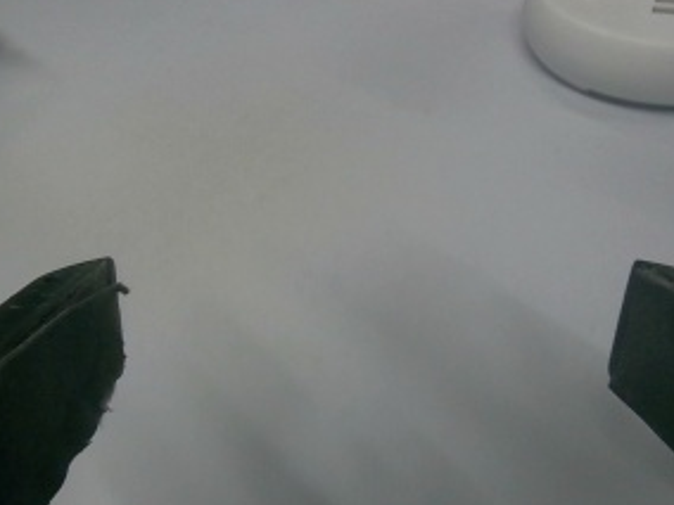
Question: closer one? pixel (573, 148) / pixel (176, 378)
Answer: pixel (176, 378)

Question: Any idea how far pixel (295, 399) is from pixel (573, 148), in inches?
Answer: approximately 5.7 inches

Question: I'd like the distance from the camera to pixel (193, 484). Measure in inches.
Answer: approximately 5.4 inches

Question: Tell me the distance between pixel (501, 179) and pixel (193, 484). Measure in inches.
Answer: approximately 5.9 inches

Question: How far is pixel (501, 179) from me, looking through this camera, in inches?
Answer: approximately 7.8 inches

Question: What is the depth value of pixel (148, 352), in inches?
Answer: approximately 6.5 inches

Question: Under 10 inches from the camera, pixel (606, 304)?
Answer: yes

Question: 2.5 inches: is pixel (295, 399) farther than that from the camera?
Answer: yes

